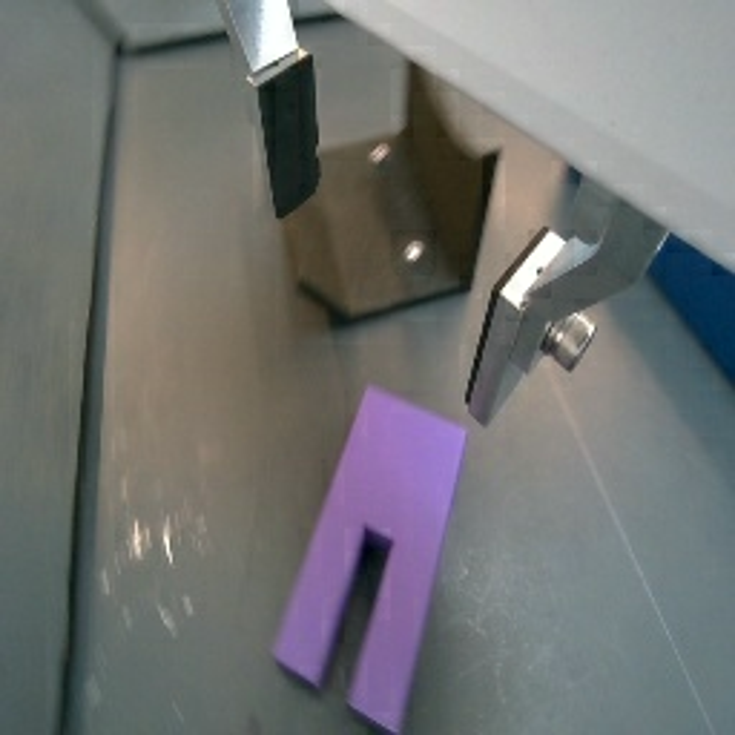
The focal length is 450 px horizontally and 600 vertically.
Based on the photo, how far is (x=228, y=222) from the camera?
0.998 ft

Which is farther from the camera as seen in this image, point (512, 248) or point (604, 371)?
point (512, 248)

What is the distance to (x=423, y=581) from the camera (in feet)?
0.598

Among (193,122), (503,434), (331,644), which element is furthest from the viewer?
(193,122)

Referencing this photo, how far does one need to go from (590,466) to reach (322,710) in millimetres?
153

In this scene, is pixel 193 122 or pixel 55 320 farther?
pixel 193 122

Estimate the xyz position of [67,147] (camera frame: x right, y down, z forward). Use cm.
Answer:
(-20.1, -11.3, 30.5)

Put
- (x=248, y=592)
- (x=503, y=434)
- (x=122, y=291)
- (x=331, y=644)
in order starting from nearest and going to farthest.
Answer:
(x=331, y=644) < (x=248, y=592) < (x=503, y=434) < (x=122, y=291)

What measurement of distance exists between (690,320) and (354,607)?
0.226 m

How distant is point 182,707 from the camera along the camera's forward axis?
18.2cm

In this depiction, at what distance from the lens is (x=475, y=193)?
0.765ft

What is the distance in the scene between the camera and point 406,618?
0.176 metres

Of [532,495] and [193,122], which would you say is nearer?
[532,495]

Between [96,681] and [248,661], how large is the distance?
0.209 feet

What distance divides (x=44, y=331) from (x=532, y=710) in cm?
27.2

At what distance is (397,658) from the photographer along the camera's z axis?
17.0 cm

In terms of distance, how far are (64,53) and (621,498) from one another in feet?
1.466

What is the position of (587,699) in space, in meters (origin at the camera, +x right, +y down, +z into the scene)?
(0.093, 0.101, 0.180)

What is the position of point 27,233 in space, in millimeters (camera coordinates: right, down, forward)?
(-190, -57, 254)

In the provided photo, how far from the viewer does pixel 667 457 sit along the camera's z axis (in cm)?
22.5

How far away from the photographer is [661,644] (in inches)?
7.43

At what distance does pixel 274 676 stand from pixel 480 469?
0.119 meters

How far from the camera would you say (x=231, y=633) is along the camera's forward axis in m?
0.194
